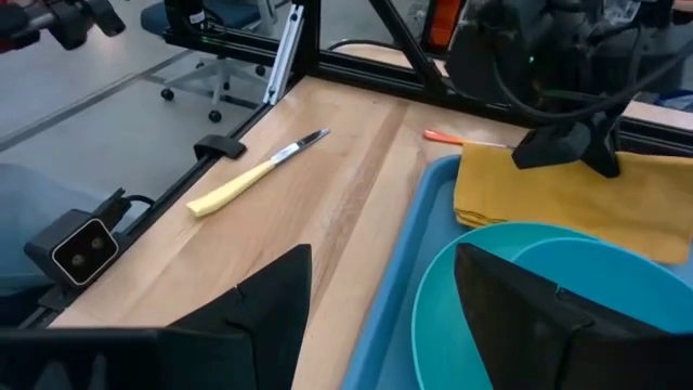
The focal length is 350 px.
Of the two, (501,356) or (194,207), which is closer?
(501,356)

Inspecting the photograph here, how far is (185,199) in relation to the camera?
0.37 m

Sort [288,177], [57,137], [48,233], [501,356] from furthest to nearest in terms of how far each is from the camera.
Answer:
[57,137]
[288,177]
[48,233]
[501,356]

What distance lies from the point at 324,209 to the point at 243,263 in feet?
0.33

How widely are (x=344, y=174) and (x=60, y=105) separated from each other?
7.326 ft

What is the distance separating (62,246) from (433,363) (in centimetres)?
28.2

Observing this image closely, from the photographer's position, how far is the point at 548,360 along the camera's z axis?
6.4 cm

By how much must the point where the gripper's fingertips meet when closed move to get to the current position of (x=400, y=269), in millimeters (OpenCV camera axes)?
(35, 43, 192)

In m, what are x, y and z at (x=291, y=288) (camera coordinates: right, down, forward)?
(-0.013, 0.021, 0.081)

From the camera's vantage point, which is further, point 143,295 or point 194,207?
point 194,207

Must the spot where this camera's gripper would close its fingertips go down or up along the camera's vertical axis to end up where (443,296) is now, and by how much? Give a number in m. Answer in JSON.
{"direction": "down", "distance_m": 0.060}

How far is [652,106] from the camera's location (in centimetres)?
58.4

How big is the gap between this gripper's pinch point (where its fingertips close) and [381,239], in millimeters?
240

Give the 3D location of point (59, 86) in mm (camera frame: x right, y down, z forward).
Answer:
(-1708, -662, 2064)

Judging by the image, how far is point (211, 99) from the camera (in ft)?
6.79

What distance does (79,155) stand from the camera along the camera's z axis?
64.31 inches

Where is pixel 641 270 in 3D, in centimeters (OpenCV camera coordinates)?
(20.2, 5.0, 23.8)

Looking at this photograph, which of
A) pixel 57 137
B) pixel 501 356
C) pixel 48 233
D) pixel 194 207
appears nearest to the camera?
pixel 501 356

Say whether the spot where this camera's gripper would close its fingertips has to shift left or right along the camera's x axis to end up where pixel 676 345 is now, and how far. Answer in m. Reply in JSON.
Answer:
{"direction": "right", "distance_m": 0.029}

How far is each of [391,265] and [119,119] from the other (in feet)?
6.72

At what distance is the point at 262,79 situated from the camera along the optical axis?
2.17 meters

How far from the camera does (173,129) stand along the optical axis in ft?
5.98

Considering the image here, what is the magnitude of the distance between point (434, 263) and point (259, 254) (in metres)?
0.16

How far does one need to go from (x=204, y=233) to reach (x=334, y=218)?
0.13m

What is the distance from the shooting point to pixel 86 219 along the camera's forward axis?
0.894 feet

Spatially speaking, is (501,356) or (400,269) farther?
(400,269)

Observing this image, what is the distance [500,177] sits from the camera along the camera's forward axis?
384mm
